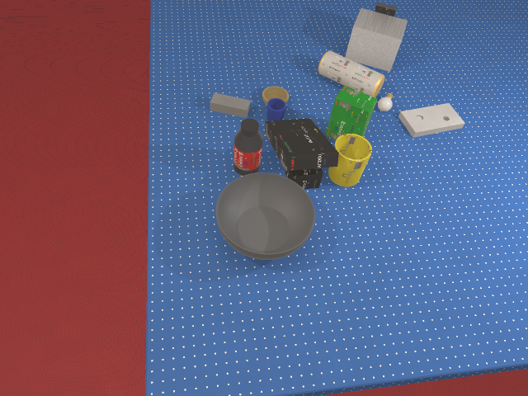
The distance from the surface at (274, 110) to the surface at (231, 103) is 8.8 cm.
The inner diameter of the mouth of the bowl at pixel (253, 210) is 15.0 cm.
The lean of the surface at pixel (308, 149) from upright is 67 deg.
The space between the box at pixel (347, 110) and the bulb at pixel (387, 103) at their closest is 8.2 cm.
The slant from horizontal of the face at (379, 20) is 0 deg.
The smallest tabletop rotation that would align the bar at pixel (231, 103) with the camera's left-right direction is 12 deg.
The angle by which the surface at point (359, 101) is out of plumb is 90 deg.
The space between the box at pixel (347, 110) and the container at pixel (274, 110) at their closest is 8.7 cm.
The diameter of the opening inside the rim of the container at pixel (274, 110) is 3.1 cm.
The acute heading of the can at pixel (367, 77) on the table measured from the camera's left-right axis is 34 deg.
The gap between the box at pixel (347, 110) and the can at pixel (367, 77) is 9.7 cm.
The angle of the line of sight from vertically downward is 37 deg.
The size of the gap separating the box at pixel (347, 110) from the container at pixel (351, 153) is 3.9 cm.
